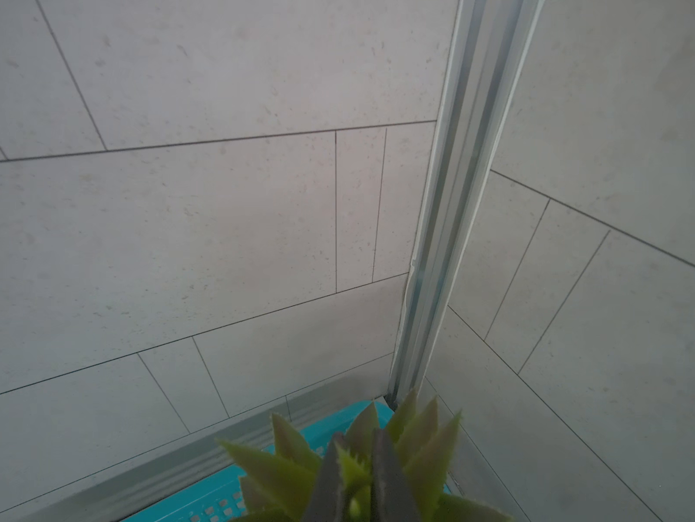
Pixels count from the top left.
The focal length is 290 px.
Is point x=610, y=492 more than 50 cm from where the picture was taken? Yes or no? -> no
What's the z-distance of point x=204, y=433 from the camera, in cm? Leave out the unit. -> 30.4
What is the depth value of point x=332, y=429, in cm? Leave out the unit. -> 29.2
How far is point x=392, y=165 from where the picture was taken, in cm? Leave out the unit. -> 22.8
